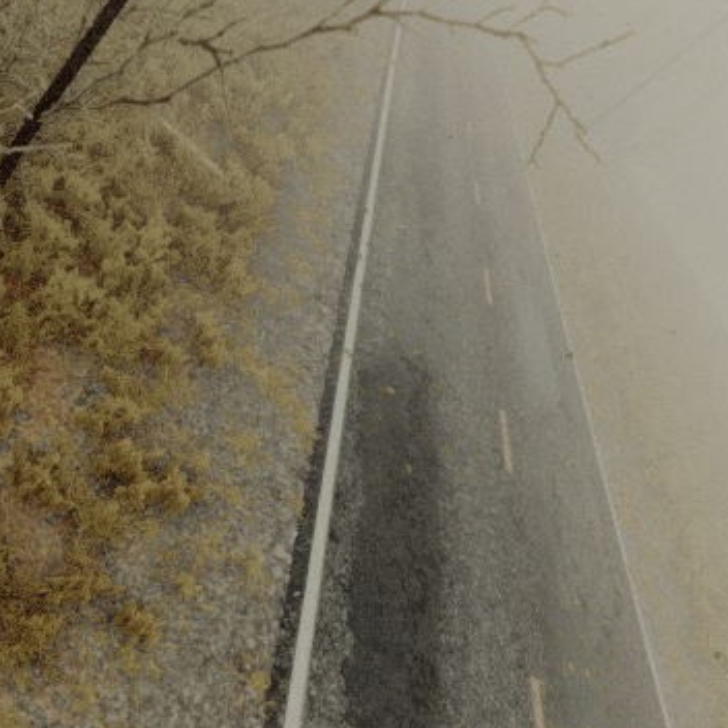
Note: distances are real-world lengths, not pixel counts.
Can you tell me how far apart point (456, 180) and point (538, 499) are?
407 inches

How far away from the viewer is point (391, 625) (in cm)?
759

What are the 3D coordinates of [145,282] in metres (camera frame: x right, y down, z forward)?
(-2.73, -1.02, 8.03)

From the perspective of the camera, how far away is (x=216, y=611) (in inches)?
248

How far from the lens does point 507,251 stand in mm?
18624

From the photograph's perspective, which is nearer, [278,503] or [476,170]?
[278,503]

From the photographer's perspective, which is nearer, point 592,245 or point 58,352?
point 58,352

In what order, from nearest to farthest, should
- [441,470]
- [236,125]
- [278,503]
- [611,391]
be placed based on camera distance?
1. [278,503]
2. [441,470]
3. [236,125]
4. [611,391]

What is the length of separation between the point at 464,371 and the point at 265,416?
5.21m

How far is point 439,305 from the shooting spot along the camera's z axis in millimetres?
13339

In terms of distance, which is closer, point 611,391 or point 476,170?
point 611,391

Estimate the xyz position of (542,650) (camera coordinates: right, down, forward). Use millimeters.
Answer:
(2416, 3914, 9362)

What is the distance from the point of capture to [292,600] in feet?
22.7

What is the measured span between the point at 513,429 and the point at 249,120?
7.54 metres

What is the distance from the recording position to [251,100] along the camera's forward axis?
13.0 m

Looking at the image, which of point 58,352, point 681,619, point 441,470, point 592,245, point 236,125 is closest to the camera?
point 58,352

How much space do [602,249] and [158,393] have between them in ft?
82.8

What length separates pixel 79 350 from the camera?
677cm

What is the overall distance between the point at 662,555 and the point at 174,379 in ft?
40.4

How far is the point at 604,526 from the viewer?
43.8ft

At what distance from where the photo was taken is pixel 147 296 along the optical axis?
7915 mm

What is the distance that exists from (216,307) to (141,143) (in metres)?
2.68

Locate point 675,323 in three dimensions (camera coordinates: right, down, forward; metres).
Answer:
(13.51, -1.80, 30.15)
